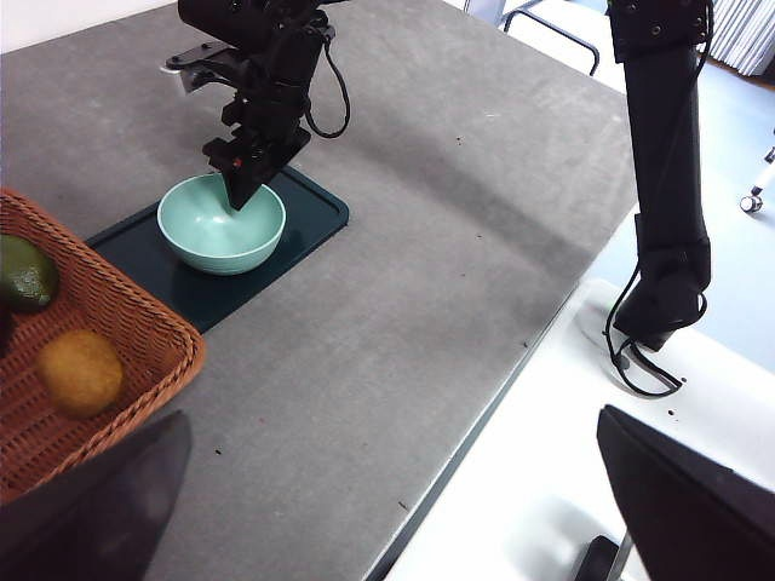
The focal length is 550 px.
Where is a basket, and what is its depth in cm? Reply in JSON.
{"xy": [110, 328], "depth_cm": 48.7}
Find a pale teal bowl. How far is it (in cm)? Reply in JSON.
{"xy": [220, 223], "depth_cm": 59.8}
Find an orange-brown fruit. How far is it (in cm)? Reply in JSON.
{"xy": [80, 374], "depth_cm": 41.9}
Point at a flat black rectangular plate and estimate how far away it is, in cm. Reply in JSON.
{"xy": [309, 210], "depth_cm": 65.1}
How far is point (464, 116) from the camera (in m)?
0.842
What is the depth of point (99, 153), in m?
0.652
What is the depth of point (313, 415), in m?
0.490
